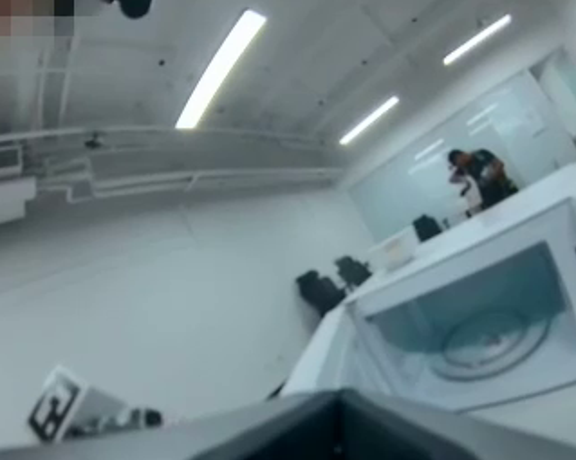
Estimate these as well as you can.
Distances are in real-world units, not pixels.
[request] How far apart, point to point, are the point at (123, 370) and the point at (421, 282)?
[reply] Around 298.4 centimeters.
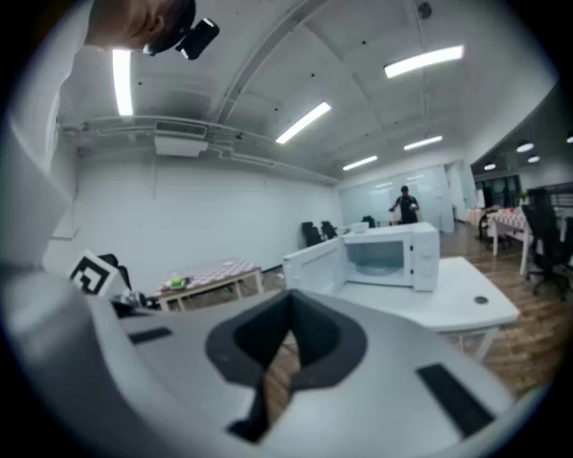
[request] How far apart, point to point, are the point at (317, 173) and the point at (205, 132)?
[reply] Around 375.8 centimeters.
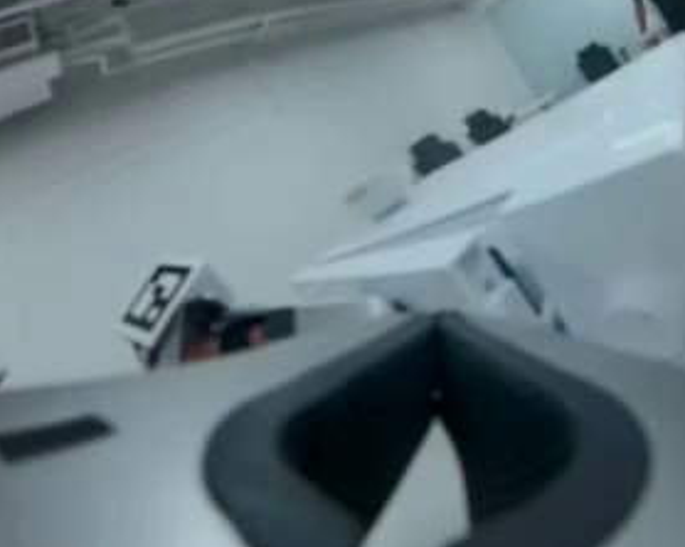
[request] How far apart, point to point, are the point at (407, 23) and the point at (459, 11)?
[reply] Around 126.3 centimeters.
